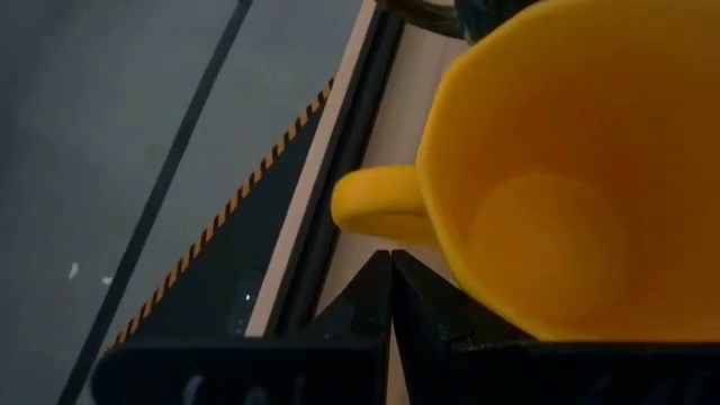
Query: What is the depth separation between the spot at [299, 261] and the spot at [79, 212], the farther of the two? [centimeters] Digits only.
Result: 113
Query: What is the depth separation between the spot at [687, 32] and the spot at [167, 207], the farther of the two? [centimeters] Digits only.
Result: 119
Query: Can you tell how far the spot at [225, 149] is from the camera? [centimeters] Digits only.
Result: 129
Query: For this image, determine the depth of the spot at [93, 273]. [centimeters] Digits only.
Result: 125
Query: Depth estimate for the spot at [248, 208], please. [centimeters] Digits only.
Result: 115
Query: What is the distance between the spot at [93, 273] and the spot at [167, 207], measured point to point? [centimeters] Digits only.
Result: 34
